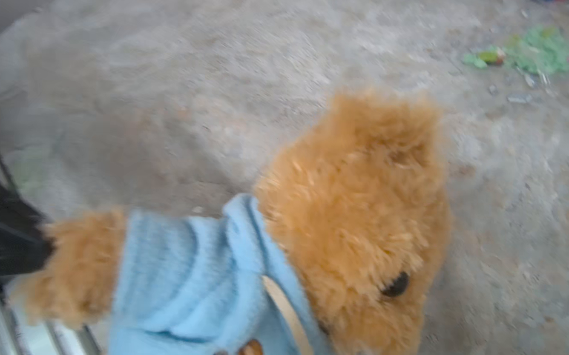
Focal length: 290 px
What distance separates pixel <78, 320> from the camera (millimetres)?
Answer: Roughly 102 millimetres
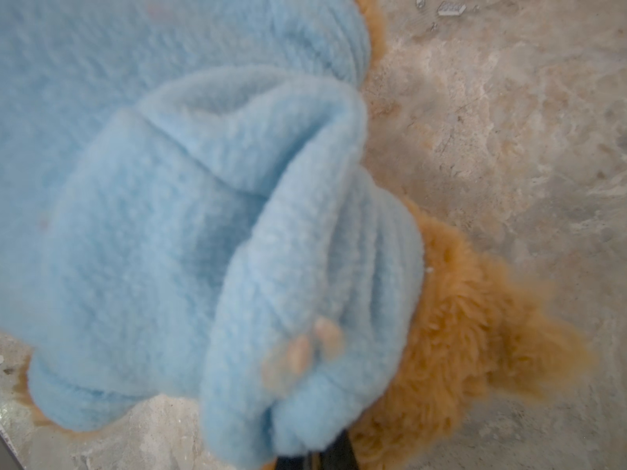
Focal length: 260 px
What distance separates pixel <616, 62> from the camera (millimetres)?
Answer: Roughly 188 millimetres
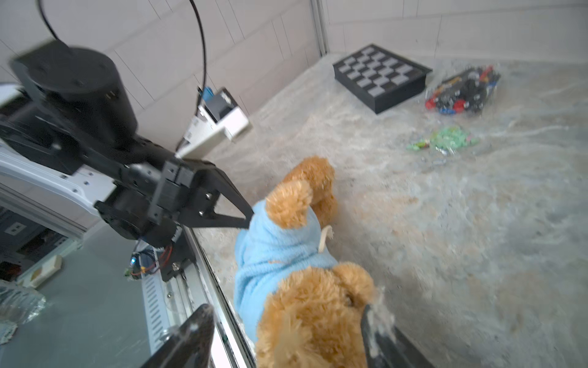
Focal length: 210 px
What distance separates pixel <362, 192> from the camera (millimetres)?
Answer: Roughly 370 millimetres
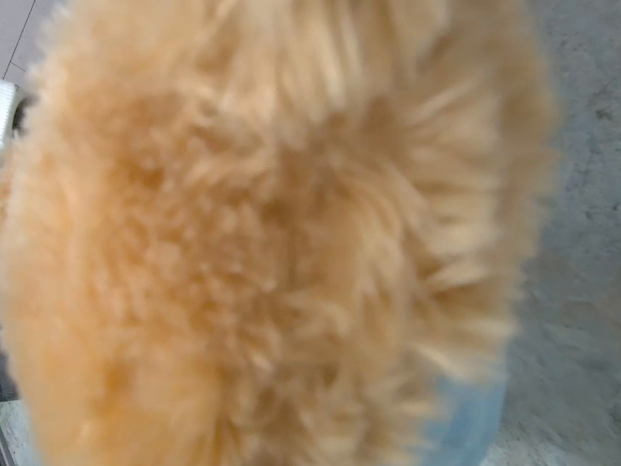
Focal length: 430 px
What distance separates pixel <543, 390> from the camera (millimetres)?
Answer: Roughly 174 millimetres
